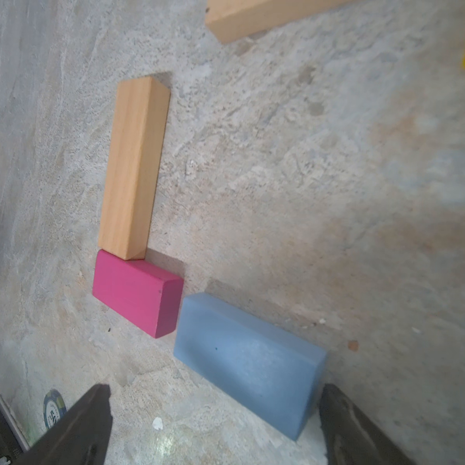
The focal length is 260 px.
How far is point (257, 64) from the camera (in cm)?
11.3
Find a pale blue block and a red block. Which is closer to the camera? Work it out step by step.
Pale blue block: at (260, 364), depth ≈ 9.5 cm
Red block: at (139, 289), depth ≈ 13.7 cm
Comparison: 9.5 < 13.7
Closer to the camera: pale blue block
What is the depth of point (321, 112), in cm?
9.7
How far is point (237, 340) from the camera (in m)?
0.101
